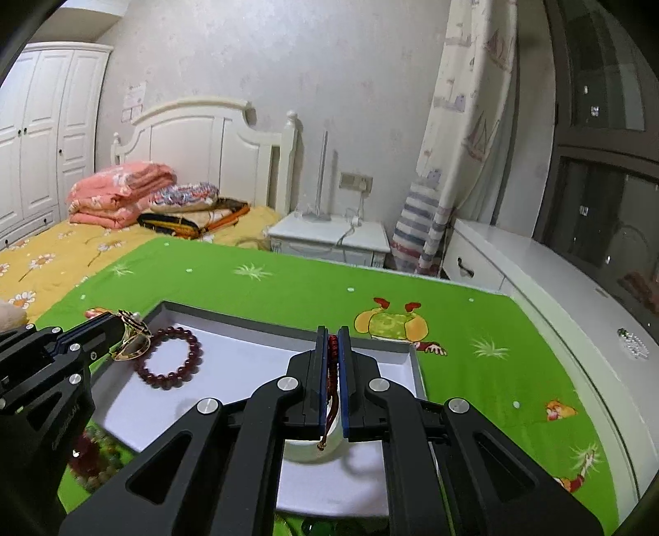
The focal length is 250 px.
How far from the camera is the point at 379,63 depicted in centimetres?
99.9

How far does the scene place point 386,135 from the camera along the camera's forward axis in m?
1.186

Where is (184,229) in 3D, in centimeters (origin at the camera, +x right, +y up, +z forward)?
(-61.5, 17.8, 92.8)

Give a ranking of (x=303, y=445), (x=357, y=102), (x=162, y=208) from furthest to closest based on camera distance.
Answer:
(x=357, y=102) > (x=162, y=208) > (x=303, y=445)

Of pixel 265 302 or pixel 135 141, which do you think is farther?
pixel 135 141

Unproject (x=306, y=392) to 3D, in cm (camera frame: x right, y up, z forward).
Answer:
(-0.8, -3.9, 7.7)

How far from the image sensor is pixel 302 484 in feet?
0.447

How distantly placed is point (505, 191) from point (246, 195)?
131.8 cm

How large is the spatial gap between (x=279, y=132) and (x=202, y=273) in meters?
1.151

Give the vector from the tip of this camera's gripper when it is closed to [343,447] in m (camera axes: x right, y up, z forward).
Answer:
(0.008, -0.104, 0.040)

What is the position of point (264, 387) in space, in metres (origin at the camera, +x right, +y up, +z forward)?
(-0.022, -0.037, 0.074)

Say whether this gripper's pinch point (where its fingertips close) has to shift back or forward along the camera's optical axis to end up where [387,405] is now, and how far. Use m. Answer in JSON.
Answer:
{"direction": "back", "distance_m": 0.061}

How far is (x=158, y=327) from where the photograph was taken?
24.1cm

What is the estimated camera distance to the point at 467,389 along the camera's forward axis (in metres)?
0.231

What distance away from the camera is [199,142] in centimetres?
125.1

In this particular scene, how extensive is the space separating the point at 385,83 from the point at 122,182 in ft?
4.846

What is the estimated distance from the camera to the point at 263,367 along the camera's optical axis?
236 mm

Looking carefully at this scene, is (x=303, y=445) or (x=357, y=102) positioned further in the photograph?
(x=357, y=102)

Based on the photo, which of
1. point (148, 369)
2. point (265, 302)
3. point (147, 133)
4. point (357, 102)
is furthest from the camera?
point (147, 133)

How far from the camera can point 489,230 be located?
74.2 cm

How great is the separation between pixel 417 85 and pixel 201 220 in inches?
50.32

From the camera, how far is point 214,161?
1.304 m

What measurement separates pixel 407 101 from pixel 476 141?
0.623 m

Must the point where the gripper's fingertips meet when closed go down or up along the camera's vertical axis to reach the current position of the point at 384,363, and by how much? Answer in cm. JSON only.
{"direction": "down", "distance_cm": 6.2}

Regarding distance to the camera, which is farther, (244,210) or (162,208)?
(244,210)

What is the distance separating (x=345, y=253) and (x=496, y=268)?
2.073 ft

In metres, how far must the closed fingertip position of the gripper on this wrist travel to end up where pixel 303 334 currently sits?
0.131
